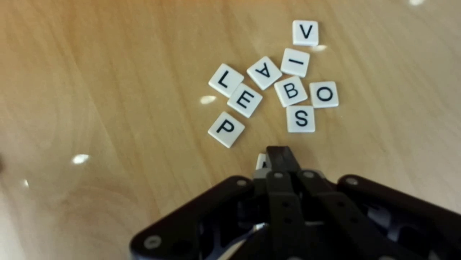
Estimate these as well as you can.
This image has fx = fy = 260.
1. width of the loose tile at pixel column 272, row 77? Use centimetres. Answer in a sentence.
From the image, the width of the loose tile at pixel column 272, row 77 is estimated at 2 cm.
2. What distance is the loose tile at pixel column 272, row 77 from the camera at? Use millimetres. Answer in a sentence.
From the viewpoint of this photo, the loose tile at pixel column 272, row 77 is 187 mm away.
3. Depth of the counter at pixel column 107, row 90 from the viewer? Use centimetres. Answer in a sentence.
The distance from the camera to the counter at pixel column 107, row 90 is 18 cm.
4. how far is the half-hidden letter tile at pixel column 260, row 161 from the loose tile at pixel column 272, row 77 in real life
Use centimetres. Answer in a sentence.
Between the loose tile at pixel column 272, row 77 and the half-hidden letter tile at pixel column 260, row 161, the distance is 6 cm.
